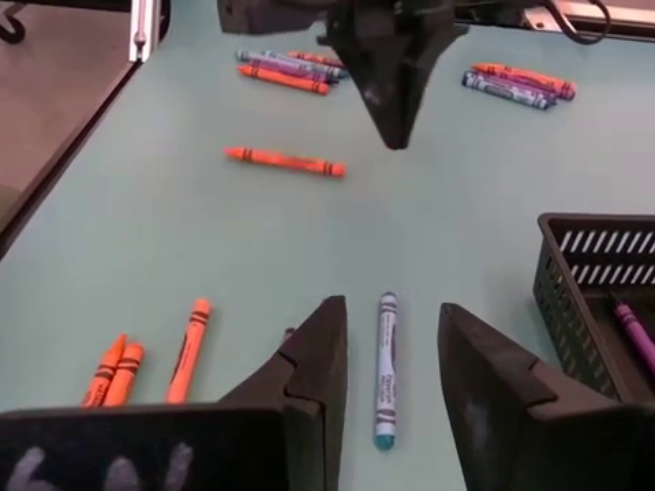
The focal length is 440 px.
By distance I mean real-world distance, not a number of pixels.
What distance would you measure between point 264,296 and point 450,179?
0.550 ft

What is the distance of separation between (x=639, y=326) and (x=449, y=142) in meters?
0.194

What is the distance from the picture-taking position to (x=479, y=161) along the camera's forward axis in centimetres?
34.3

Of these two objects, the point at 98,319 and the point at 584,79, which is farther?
the point at 584,79

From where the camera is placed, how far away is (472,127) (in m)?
0.373

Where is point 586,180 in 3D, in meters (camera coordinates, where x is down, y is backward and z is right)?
(-0.051, -0.332, 0.203)

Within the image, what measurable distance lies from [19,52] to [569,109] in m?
2.376

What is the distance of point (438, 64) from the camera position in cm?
44.5

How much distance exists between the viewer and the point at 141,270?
260 millimetres

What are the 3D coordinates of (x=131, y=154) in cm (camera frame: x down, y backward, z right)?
(-6.6, -32.8, -14.1)

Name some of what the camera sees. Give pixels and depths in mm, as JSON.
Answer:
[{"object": "blue crayon", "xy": [385, 367], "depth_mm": 218}, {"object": "single orange crayon", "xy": [287, 161], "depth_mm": 324}, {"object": "purple crayon", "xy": [646, 347], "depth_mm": 225}]

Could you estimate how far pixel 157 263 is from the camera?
26.4 cm

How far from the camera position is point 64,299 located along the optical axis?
9.63 inches

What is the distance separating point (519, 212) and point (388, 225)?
0.097 metres

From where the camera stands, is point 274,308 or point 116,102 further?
point 116,102

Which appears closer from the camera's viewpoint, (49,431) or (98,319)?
(49,431)

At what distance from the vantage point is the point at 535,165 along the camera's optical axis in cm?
34.2

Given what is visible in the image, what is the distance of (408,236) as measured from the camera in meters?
0.287
